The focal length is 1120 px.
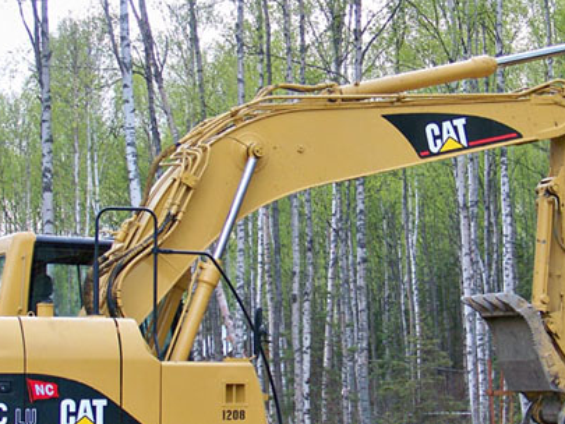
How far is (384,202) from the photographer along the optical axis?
3532 cm

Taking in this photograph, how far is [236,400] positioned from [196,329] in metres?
0.59

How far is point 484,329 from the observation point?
2419 centimetres

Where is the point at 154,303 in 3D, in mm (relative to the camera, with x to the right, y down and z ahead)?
(-890, 635, 7774)

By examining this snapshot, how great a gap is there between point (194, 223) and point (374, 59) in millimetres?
16496

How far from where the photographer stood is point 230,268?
35.4 m

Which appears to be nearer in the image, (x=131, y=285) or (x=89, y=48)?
(x=131, y=285)

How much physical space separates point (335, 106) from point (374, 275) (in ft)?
99.8

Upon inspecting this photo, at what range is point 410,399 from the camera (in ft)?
71.8

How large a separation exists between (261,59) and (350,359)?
24.0 feet

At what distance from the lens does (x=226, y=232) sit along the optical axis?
8.29m

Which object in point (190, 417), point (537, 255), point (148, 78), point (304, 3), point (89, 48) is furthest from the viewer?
point (89, 48)

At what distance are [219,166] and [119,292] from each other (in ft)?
4.02

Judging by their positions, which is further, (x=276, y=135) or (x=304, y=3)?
(x=304, y=3)

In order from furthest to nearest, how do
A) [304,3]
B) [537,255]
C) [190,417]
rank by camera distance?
[304,3] → [537,255] → [190,417]

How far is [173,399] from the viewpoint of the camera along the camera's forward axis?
7662 millimetres

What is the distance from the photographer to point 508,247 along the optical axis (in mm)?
18493

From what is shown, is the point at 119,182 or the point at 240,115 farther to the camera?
the point at 119,182

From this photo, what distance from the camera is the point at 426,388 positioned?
2248 cm

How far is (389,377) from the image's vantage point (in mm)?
25099

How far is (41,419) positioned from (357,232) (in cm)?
1105

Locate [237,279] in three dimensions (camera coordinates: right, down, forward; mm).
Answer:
(-1212, 1842, 30445)

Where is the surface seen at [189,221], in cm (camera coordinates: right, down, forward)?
(-69, 7, 836)
